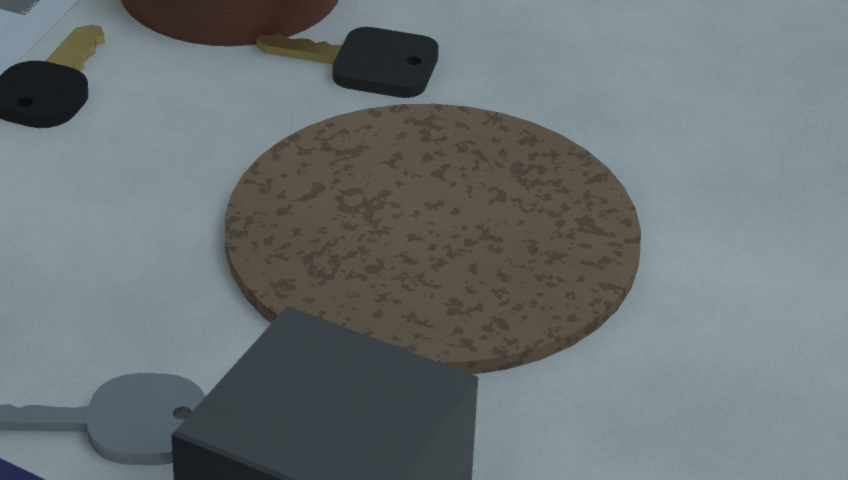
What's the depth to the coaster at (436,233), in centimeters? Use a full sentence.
From where the picture was taken, the coaster at (436,233) is about 52 centimeters away.
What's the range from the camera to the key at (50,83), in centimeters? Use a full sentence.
The distance between the lens and the key at (50,83) is 56 centimeters.
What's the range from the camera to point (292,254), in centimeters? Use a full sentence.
The distance from the camera to point (292,254) comes out to 51 centimeters.
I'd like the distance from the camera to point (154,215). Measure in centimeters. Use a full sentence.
Looking through the camera, point (154,215) is about 53 centimeters away.
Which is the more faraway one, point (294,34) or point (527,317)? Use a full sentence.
Of point (294,34) and point (527,317), the more distant from the viewpoint is point (294,34).
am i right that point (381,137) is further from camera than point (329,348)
Yes.
